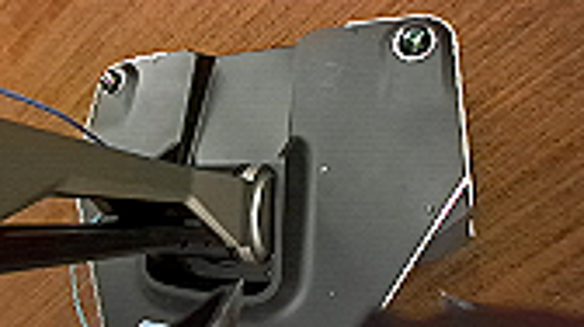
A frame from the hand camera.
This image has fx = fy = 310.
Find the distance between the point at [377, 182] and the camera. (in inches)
15.8 in
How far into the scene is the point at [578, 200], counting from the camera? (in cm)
55.1 cm
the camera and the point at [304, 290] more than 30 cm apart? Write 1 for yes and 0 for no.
1
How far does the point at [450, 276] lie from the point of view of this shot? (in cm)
61.0 cm
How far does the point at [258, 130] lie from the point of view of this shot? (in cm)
49.4 cm
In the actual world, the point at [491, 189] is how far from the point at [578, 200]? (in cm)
13.2 cm
